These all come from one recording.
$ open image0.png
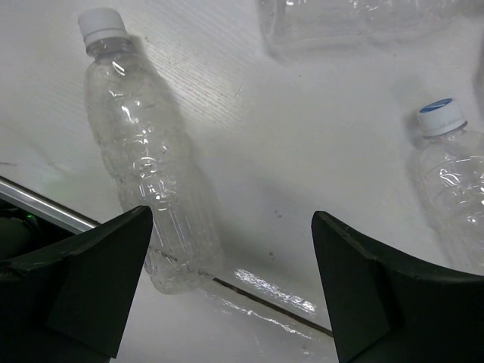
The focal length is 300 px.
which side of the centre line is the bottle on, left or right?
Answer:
left
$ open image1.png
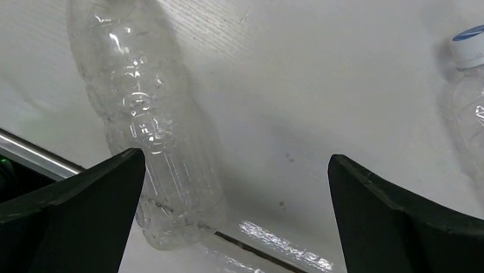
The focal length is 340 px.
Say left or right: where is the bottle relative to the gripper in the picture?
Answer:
left
